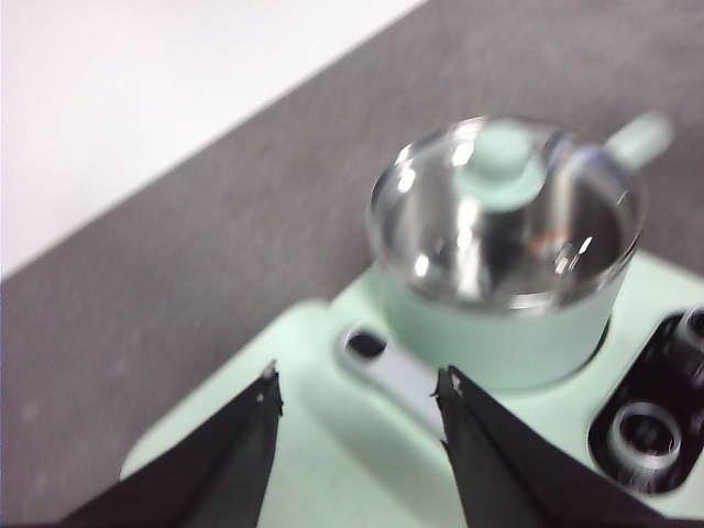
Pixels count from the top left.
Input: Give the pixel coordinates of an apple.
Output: I don't see any apple in this image.
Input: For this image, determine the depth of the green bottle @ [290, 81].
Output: I can't spot any green bottle.
